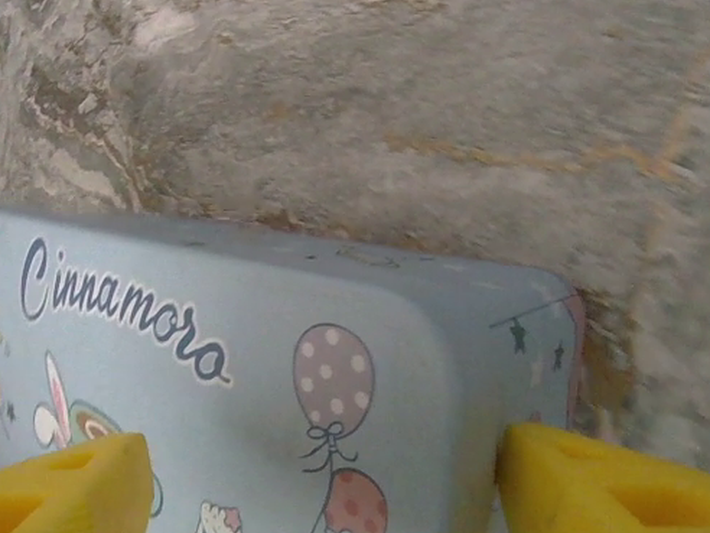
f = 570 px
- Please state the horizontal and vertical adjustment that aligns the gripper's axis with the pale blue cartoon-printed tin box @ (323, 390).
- 0.0 in to the left, 0.6 in up.
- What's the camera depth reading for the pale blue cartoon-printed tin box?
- ~3.4 in.
